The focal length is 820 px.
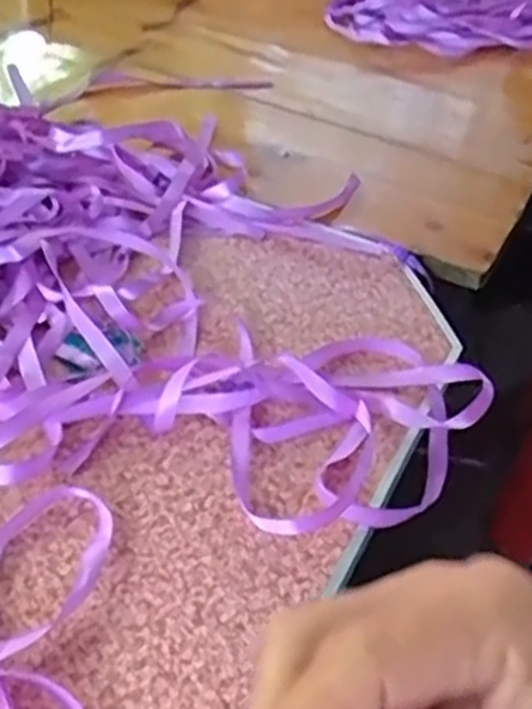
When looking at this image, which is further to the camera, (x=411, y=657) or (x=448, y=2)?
(x=448, y=2)

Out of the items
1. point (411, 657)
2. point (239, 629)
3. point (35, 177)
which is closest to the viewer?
point (411, 657)

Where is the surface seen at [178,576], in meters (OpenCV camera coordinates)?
(-0.039, 0.098, 0.374)

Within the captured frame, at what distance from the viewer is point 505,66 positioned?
0.791m

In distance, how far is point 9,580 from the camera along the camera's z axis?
0.369 m

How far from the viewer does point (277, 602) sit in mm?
366

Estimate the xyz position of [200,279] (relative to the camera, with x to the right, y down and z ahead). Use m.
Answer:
(-0.041, -0.048, 0.514)

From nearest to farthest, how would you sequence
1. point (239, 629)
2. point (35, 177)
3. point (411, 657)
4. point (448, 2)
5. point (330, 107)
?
point (411, 657) → point (239, 629) → point (35, 177) → point (330, 107) → point (448, 2)

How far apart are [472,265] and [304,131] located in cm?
18.9

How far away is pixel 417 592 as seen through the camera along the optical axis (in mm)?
212

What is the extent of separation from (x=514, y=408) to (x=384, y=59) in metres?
0.807

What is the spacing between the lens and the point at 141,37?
0.769 meters

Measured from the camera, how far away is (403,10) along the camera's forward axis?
2.596 ft

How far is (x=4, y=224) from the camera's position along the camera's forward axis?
50.6 cm

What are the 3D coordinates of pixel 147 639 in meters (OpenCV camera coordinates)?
(-0.050, 0.118, 0.354)

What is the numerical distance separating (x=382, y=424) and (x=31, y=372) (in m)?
0.188

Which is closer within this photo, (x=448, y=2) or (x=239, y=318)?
(x=239, y=318)

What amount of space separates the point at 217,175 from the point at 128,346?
19.5 centimetres

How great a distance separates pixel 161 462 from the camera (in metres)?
0.417

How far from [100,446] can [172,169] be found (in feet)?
0.767

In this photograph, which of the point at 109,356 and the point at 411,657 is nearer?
the point at 411,657

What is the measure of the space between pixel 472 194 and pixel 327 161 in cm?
11.2

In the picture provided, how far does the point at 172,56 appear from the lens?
0.737 meters
